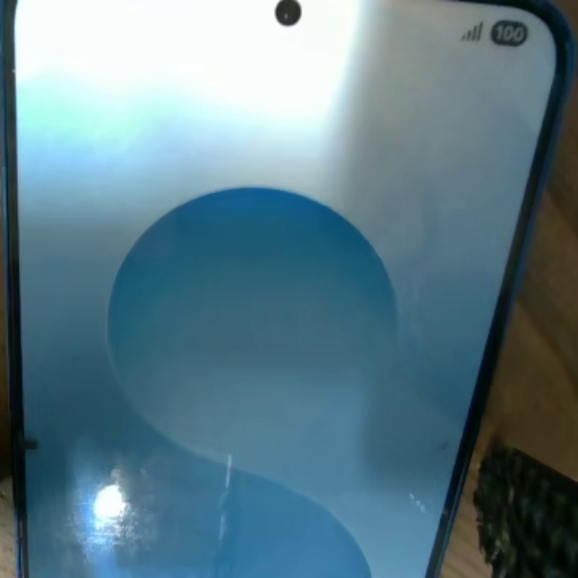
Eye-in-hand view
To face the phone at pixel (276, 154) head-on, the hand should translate one centimetre to the right and six centimetres up.
